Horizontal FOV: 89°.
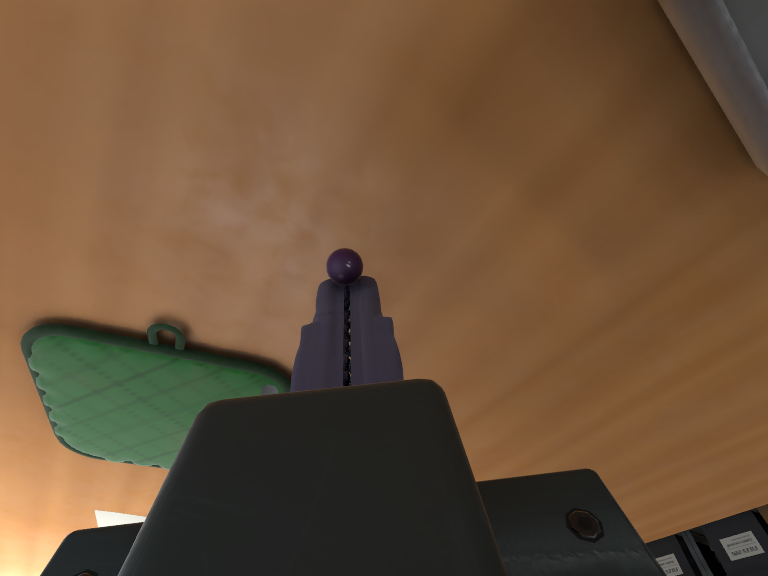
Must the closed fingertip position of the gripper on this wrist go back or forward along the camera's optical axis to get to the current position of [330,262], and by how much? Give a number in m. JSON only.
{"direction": "back", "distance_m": 0.021}

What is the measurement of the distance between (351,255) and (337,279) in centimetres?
1.0

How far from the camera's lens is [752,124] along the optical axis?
15.4 cm

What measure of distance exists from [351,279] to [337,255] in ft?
0.034

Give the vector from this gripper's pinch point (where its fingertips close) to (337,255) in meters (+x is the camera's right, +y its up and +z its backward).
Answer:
(-0.002, 0.015, 0.022)

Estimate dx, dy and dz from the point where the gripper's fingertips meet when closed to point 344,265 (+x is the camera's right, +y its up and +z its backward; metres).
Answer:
(0.000, 0.011, 0.023)

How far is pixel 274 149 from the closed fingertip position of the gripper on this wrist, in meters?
0.083

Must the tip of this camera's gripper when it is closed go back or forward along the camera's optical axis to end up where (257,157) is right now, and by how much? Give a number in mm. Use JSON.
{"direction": "forward", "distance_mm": 25}

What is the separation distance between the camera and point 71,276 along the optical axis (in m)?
0.240

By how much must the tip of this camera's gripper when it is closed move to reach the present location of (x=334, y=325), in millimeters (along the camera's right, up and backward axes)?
(-1, -9, 40)

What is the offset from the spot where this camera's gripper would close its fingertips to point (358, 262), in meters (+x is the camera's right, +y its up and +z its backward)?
(0.005, 0.013, 0.020)

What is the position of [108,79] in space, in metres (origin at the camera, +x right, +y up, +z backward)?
(-0.120, 0.091, -0.171)

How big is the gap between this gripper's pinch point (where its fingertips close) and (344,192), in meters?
0.065

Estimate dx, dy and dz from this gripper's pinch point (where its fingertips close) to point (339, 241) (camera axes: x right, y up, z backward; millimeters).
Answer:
(-11, 30, -57)

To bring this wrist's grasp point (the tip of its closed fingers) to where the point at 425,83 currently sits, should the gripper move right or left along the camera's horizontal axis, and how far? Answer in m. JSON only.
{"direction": "right", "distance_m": 0.033}

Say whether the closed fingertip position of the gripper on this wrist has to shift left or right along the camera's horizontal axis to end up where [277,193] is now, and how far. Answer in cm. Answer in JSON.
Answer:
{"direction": "left", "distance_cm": 4.1}

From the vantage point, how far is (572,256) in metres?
0.232

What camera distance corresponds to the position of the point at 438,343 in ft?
0.920

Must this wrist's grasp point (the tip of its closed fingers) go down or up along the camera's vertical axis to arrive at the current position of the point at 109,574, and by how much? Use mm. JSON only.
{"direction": "down", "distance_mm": 35}
